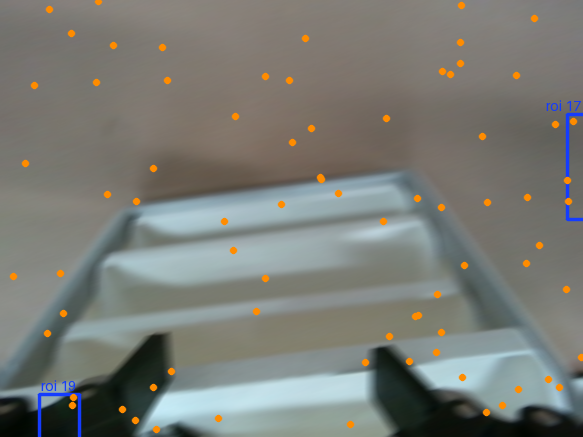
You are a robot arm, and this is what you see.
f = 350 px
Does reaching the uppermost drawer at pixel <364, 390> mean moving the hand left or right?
right
